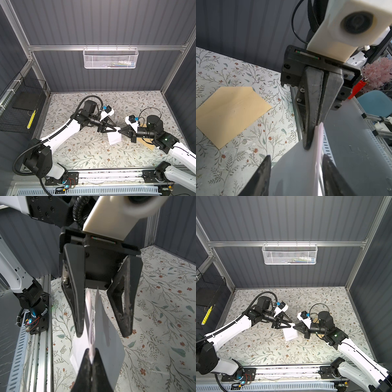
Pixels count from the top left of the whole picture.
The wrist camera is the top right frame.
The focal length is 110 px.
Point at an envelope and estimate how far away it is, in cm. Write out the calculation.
Pixel: (230, 115)
Opposite edges: (205, 135), (253, 90)
Size in the image = √((253 - 205)² + (135 - 90)²) = 66 px
Physical size ≈ 22.0 cm
Depth = focal length · physical size / size in the image = 110 · 22.0 / 66 = 36.7 cm
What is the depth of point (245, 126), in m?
0.360
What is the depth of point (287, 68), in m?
0.138
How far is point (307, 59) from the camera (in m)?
0.132
